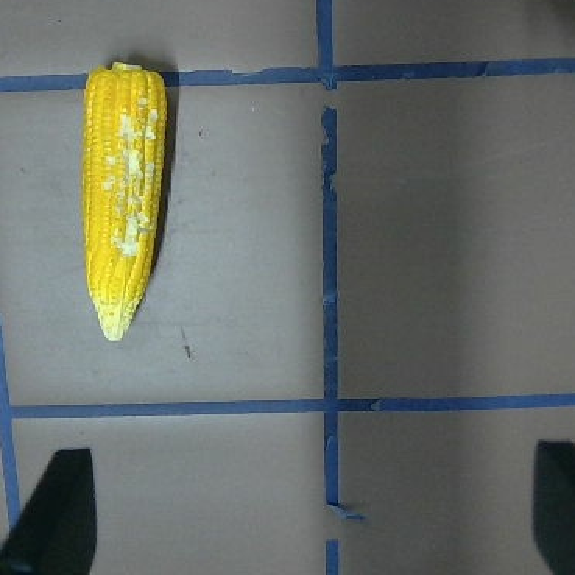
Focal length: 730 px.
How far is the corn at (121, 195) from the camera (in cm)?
46.6
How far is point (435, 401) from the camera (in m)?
0.518
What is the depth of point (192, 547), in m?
0.550
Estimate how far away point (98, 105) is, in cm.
43.2
